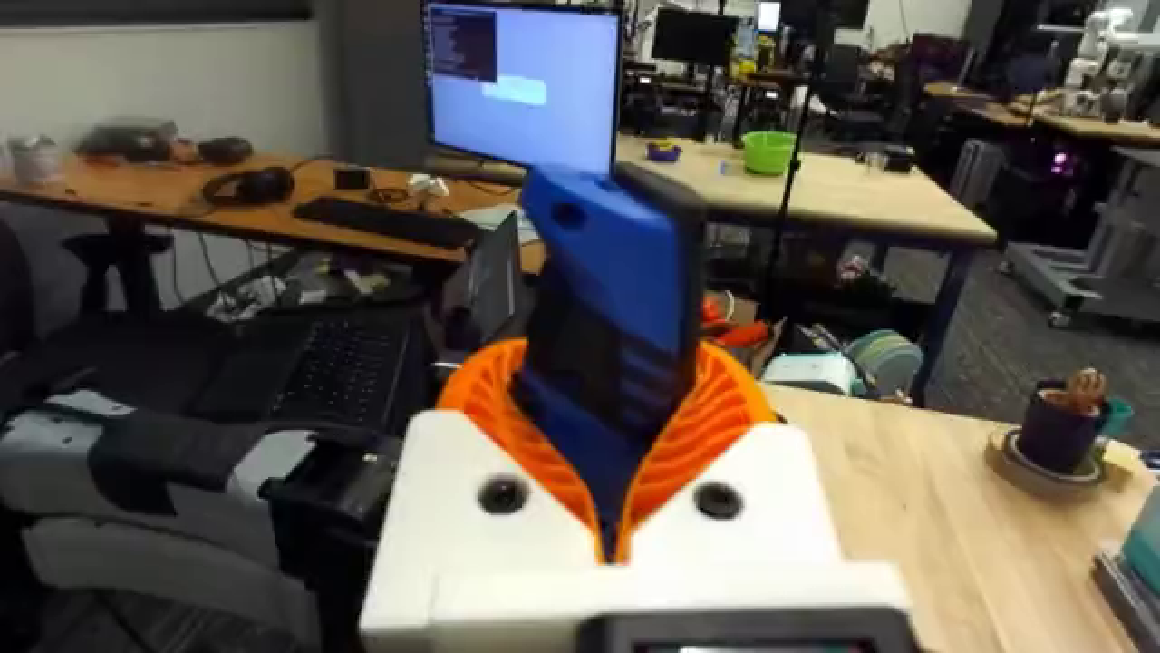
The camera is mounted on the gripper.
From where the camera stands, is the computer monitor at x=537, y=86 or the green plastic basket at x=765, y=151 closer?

That would be the computer monitor.

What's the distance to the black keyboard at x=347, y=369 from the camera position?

The black keyboard at x=347, y=369 sits about 852 millimeters away.

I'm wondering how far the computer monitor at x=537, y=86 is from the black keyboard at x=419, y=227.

It's about 483 millimeters.

